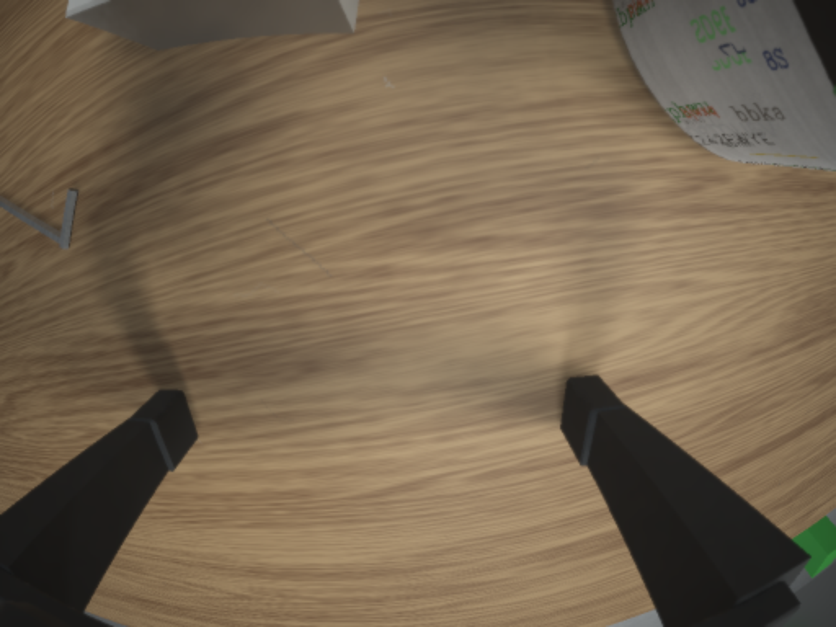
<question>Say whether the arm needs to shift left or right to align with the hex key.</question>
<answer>Easy: left.</answer>
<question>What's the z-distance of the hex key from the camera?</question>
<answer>I'd say 0.082 meters.</answer>
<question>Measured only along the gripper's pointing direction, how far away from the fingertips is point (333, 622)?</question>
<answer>Something like 0.005 meters.</answer>
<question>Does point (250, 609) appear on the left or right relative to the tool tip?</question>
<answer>Left for point (250, 609).</answer>
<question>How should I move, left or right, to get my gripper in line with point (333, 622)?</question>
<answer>Left, that's it.</answer>
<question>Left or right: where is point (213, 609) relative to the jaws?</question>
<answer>Left, as far as I can tell.</answer>
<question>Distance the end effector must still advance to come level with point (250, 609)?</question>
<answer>About 0.005 meters along the axis.</answer>
